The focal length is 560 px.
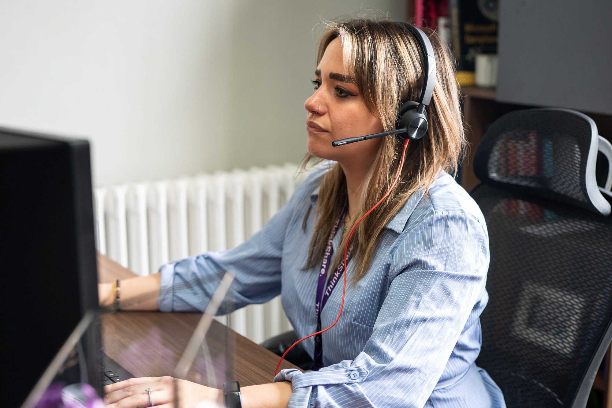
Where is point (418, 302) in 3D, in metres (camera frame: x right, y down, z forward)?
(0.17, 0.14, 0.83)

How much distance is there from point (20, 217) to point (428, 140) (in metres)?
0.78

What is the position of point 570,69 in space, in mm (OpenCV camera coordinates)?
(730, -370, 1545)

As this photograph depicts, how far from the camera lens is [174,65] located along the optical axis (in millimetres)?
1848

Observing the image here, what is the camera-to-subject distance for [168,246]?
1.87 meters

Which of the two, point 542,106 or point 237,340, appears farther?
point 542,106

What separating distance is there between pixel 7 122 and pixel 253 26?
0.86m

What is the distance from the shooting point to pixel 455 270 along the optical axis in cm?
87

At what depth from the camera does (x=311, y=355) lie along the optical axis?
44.4 inches

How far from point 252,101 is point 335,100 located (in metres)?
1.06

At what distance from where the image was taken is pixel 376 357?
2.65 feet

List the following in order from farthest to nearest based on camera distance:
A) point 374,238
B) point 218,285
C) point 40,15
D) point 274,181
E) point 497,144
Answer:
point 274,181
point 40,15
point 497,144
point 374,238
point 218,285

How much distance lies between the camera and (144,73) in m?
1.80

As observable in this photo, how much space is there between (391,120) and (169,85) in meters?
1.07

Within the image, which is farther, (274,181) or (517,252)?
(274,181)

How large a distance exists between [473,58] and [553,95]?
44 centimetres

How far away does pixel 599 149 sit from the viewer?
1.05 meters

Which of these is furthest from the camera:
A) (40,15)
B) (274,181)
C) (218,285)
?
(274,181)

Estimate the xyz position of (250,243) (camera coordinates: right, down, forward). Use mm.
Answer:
(-128, 90, 1281)

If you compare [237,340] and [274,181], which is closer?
[237,340]

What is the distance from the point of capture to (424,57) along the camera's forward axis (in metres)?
1.00

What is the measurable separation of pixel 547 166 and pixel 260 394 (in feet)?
2.29

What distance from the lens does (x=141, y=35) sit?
1.78m
